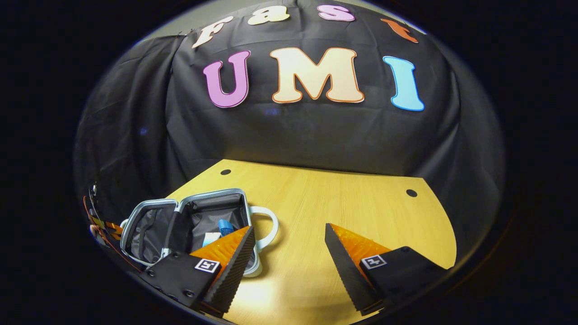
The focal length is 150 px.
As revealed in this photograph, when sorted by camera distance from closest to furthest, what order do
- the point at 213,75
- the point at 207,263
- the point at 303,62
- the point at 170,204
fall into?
the point at 207,263 → the point at 170,204 → the point at 303,62 → the point at 213,75

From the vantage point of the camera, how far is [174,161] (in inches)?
30.83

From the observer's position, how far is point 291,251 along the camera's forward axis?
0.959ft

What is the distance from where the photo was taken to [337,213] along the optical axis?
39.8 cm

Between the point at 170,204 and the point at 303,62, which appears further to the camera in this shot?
the point at 303,62

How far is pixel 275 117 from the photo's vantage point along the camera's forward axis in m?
0.569

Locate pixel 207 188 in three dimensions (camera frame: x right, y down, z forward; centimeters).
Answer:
(-35.3, 10.2, 55.8)

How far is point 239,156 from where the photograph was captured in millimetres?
742

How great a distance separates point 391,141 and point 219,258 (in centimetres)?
64.3

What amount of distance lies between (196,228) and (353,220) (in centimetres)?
46.1

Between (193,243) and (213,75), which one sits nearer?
(193,243)

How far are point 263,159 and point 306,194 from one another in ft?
1.048

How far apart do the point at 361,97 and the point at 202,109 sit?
2.523 feet

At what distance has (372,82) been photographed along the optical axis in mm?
389

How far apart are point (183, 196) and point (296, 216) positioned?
0.481 meters

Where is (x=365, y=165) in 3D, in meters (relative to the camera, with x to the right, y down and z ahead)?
(0.332, -0.007, 0.561)

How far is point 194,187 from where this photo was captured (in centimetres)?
56.2

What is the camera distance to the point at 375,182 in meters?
0.515

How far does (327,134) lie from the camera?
21.47 inches

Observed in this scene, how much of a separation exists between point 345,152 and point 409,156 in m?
0.311

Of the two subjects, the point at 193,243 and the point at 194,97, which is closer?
the point at 193,243

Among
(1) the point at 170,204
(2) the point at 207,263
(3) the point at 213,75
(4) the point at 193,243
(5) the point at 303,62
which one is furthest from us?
(3) the point at 213,75

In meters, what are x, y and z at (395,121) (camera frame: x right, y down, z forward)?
(0.422, -0.207, 0.427)
